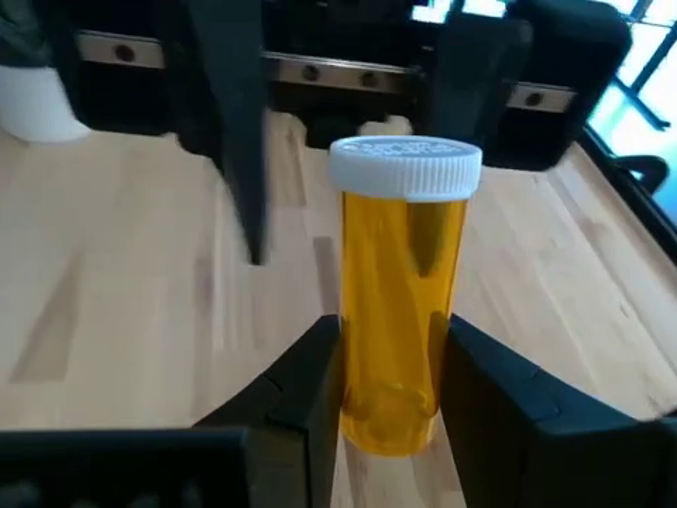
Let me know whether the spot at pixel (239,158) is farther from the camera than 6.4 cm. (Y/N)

Y

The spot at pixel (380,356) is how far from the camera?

around 9.1 cm

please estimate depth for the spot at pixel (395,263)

around 8.5 cm

